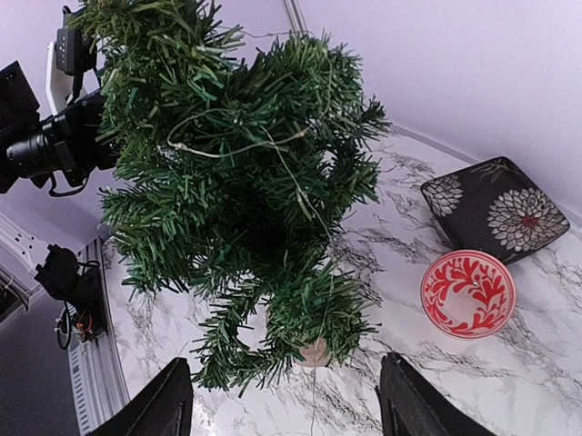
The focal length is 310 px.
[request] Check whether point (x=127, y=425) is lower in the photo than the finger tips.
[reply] yes
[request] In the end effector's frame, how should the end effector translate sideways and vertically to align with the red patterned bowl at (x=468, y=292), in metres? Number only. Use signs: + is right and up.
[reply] 0.232, -0.147
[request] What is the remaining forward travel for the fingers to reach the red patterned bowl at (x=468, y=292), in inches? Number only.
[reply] 7.8
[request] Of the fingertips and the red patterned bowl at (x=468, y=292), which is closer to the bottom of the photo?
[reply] the fingertips
